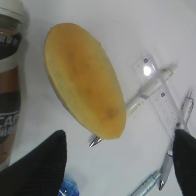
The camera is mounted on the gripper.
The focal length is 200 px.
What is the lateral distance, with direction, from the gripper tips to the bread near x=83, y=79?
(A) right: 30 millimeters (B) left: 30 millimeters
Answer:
B
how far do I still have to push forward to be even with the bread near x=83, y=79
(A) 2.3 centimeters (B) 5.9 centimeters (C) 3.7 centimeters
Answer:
B
